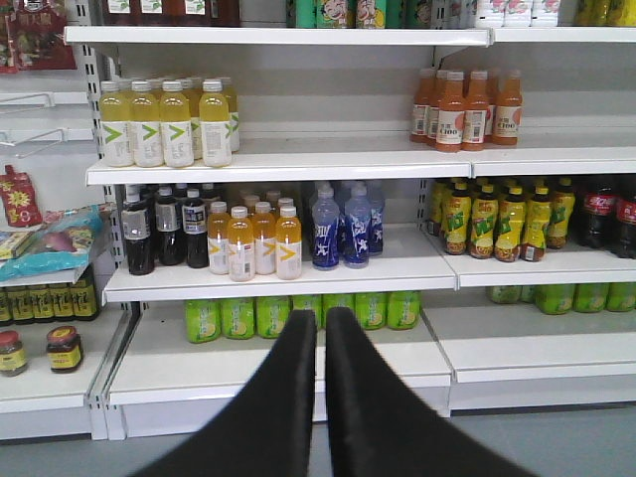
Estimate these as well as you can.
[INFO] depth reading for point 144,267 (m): 1.29
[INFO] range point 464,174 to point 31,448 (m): 1.31
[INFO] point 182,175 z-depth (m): 1.13
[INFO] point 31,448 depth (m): 1.29
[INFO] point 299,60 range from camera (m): 1.37
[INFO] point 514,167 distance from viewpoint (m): 1.19
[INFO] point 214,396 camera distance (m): 1.26
